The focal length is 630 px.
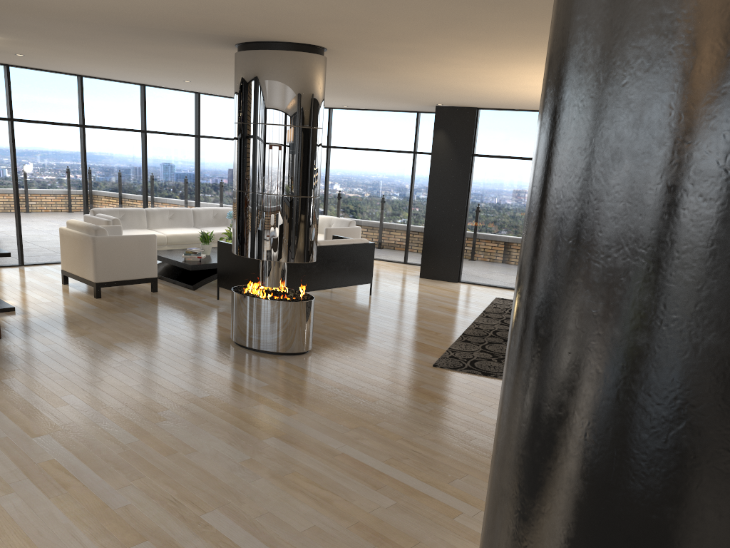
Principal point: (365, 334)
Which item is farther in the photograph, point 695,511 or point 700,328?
point 695,511

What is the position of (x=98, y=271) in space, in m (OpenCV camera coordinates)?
(-3.20, -0.75, 7.53)

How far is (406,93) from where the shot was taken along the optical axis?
27.9 feet

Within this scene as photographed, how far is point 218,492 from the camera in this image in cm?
351

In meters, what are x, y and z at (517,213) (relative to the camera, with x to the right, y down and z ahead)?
(2.39, -1.89, 9.87)

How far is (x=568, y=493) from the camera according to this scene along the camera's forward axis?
40.1 inches

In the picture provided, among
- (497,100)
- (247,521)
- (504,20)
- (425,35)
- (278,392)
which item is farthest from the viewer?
(497,100)

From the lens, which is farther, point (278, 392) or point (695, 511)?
point (278, 392)

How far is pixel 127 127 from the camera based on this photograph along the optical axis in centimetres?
989

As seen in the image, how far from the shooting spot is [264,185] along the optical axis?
5.58m

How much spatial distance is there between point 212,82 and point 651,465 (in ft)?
30.0

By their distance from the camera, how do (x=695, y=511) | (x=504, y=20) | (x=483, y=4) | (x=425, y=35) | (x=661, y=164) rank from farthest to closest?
1. (x=425, y=35)
2. (x=504, y=20)
3. (x=483, y=4)
4. (x=695, y=511)
5. (x=661, y=164)

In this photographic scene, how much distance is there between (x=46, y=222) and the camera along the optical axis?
9.34m

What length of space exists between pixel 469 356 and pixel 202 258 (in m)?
4.17

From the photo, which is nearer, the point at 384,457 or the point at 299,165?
the point at 384,457

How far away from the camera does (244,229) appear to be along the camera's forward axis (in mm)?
5793

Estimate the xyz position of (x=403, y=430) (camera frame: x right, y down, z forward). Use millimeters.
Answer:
(273, 687, 4499)

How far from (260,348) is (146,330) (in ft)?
4.42

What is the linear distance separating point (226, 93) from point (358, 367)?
266 inches

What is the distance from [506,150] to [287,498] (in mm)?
7716

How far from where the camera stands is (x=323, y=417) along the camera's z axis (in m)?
4.62

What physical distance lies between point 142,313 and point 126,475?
12.5 ft

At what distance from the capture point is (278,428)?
438 cm
